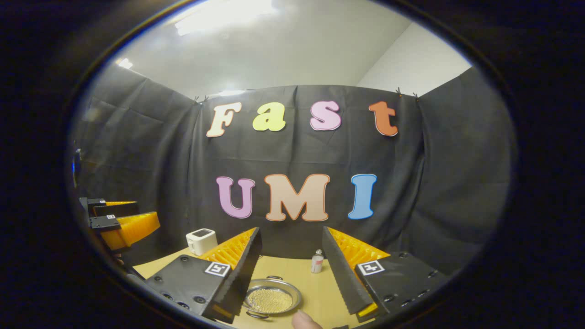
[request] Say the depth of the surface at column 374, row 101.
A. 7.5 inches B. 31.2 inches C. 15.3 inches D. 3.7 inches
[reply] B
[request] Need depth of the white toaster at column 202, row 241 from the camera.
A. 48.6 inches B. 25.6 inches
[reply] B
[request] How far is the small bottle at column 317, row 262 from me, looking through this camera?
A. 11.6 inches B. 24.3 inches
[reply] B
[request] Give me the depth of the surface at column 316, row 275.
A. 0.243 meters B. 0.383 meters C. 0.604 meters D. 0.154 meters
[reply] C
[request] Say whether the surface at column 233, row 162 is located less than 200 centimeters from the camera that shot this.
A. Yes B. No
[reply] A
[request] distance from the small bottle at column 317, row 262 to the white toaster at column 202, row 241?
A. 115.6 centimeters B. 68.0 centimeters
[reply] B
